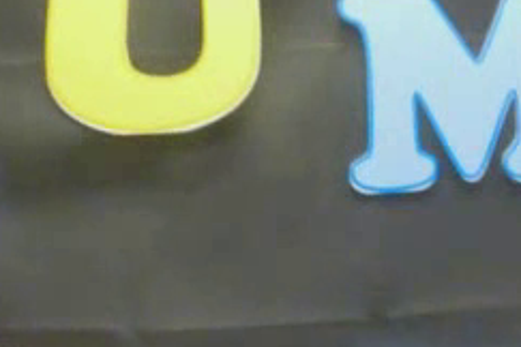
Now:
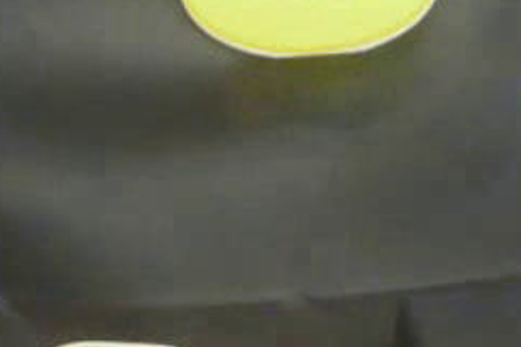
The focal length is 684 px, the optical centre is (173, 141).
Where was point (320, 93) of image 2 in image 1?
[159, 161]
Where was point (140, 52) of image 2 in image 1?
[15, 123]
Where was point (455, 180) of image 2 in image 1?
[261, 238]
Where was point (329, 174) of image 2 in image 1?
[155, 228]
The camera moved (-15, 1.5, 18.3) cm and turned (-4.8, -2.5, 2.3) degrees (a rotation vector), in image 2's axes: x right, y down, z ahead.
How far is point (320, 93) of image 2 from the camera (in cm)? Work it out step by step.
In image 1: (159, 161)
Lens distortion: too large to triangulate
Depth ≈ 73.6 cm
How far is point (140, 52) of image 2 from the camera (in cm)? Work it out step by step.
In image 1: (15, 123)
Lens distortion: too large to triangulate
Depth ≈ 76.5 cm
